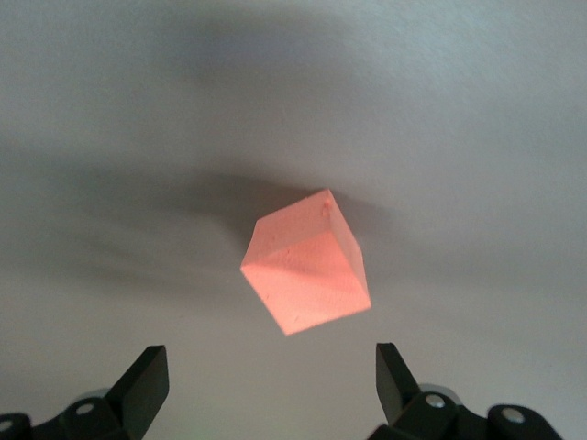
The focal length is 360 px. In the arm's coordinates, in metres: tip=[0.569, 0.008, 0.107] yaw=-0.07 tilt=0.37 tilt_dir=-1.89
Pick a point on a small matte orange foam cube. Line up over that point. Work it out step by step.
Small matte orange foam cube: at (303, 263)
Going straight down, the gripper lands at: (284, 279)
Gap right in the picture ~ 0.011 m
Gap up in the picture ~ 0.012 m
Picture right, in the arm's axes = (cos(yaw), sin(yaw)) = (cos(-0.07), sin(-0.07)) = (0.998, -0.070)
Picture up, in the arm's axes = (-sin(yaw), cos(yaw)) = (0.070, 0.998)
Move = gap right * picture right + gap up * picture up = 0.011 * (0.998, -0.070) + 0.012 * (0.070, 0.998) = (0.012, 0.011) m
Goal = tip + move = (0.569, 0.008) + (0.012, 0.011) = (0.581, 0.019) m
Length of the move = sqrt(0.012**2 + 0.011**2) = 0.016 m
Lined up before the move (within 0.02 m)? 0.016 < 0.02, so yes
